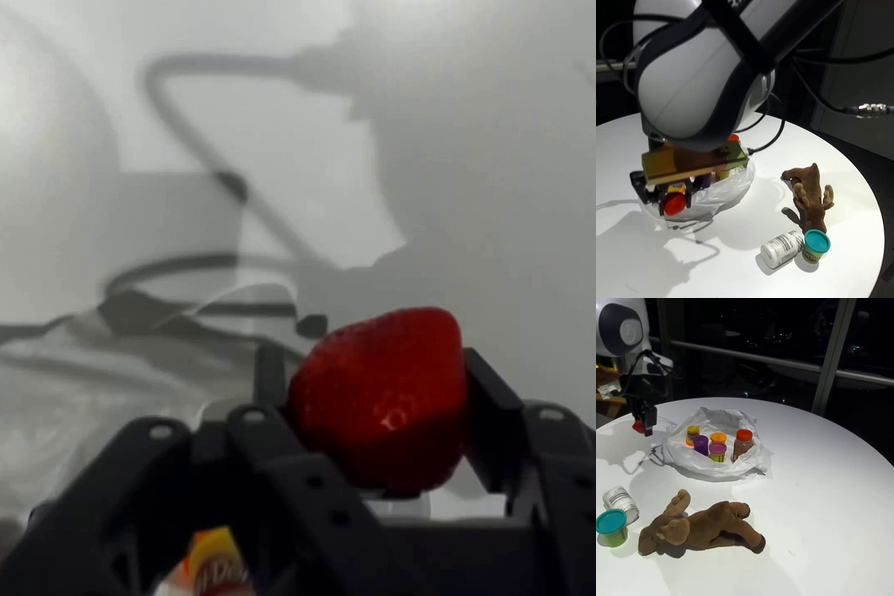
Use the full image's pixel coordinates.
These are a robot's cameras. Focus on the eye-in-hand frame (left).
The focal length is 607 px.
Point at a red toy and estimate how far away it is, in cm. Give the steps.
Position in the image: (386, 405)
Opposite edges: (370, 319), (381, 493)
Span in the image = √((381 − 370)² + (493 − 319)²) = 174 px
Actual span ≈ 3.9 cm
Depth = focal length × actual span / span in the image = 607 × 3.9 / 174 = 13.6 cm
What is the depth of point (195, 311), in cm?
24.3
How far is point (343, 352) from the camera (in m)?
0.138
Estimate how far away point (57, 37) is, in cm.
20.5
